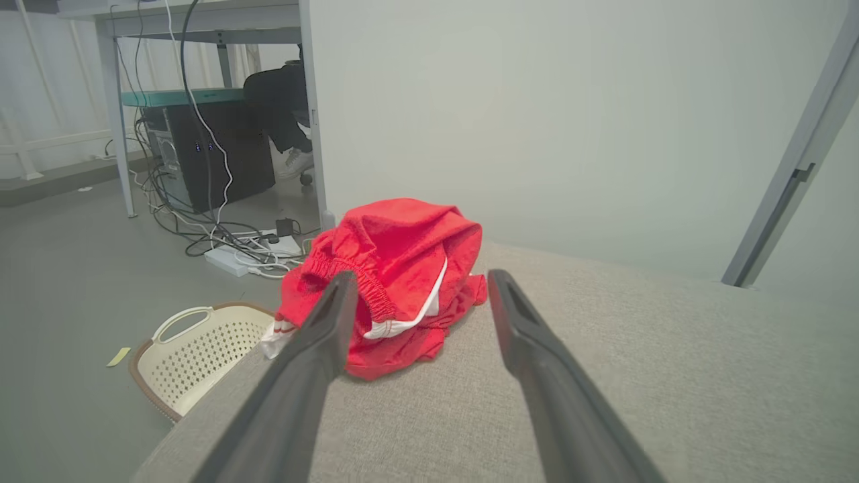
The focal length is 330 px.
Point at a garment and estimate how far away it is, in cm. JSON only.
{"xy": [404, 240], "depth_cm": 28.5}
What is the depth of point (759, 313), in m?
0.369
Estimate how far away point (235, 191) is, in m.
1.475
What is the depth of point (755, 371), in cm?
27.9
